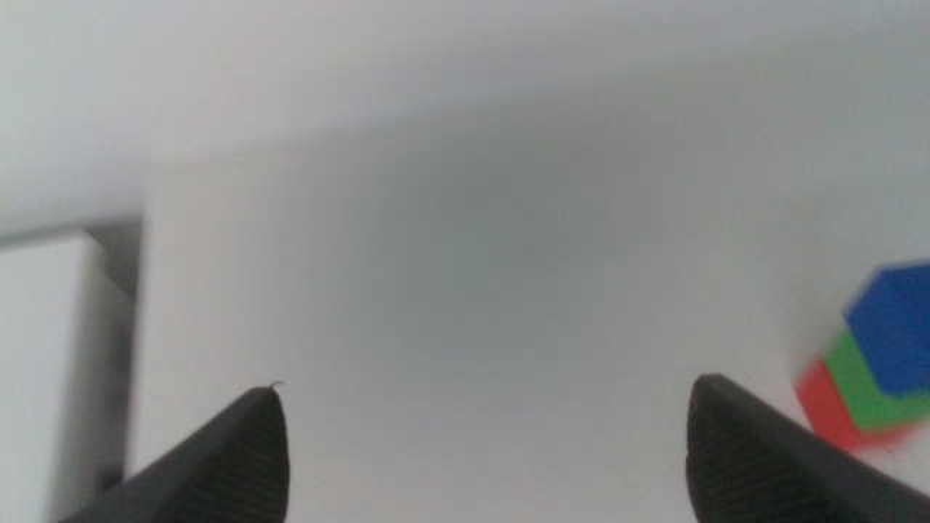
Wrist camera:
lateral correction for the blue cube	Right.
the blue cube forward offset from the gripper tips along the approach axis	0.214 m.
